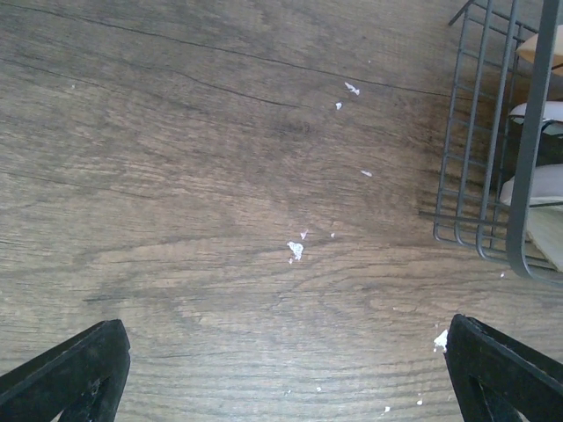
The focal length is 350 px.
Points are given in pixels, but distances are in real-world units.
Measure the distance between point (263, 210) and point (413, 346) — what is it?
0.594ft

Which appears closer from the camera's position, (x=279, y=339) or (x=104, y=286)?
(x=104, y=286)

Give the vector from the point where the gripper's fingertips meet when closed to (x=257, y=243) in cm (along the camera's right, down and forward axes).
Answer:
(-2.2, -1.2, 16.8)

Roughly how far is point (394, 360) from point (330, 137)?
7.80 inches

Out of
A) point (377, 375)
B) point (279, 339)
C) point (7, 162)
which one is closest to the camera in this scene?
point (7, 162)

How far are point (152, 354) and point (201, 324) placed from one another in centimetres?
3.8

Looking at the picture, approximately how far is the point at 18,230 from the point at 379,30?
0.31 meters

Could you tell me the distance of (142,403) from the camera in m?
0.24

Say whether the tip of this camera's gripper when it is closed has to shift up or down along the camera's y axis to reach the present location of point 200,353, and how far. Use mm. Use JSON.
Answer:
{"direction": "down", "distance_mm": 68}

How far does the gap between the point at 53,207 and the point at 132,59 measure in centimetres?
11.4

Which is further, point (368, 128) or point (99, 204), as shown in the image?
point (368, 128)

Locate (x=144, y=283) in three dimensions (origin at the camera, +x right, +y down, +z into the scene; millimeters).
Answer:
(-99, 49, 241)

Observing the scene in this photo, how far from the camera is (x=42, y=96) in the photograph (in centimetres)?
22.3

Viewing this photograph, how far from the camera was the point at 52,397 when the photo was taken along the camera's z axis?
0.216 ft

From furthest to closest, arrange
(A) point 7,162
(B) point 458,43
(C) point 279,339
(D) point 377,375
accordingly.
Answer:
(B) point 458,43, (D) point 377,375, (C) point 279,339, (A) point 7,162

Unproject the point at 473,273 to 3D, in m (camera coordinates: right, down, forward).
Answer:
(0.176, 0.056, 0.319)

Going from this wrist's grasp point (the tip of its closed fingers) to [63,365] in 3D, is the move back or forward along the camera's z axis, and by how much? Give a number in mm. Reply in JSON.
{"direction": "back", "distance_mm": 26}

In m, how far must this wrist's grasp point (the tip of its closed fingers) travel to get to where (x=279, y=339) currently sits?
0.18

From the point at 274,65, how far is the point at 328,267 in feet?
0.54

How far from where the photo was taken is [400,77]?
0.30m

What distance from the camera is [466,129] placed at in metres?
0.32

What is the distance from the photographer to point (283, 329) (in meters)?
0.27

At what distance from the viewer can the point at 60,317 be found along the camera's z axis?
0.23 meters

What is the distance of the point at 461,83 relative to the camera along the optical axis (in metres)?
0.31

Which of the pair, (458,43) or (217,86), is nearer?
(217,86)

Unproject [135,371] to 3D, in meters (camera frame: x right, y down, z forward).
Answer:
(-0.105, 0.110, 0.239)

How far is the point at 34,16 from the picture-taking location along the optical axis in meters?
0.22
